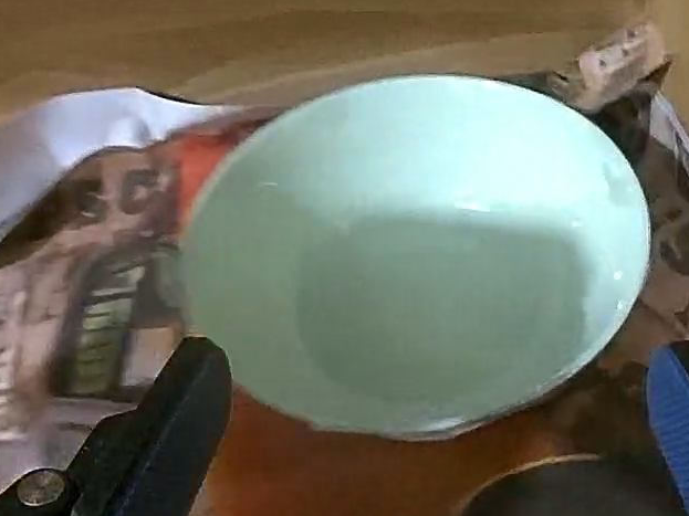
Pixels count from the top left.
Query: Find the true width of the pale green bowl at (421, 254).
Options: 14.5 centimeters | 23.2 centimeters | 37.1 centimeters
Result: 14.5 centimeters
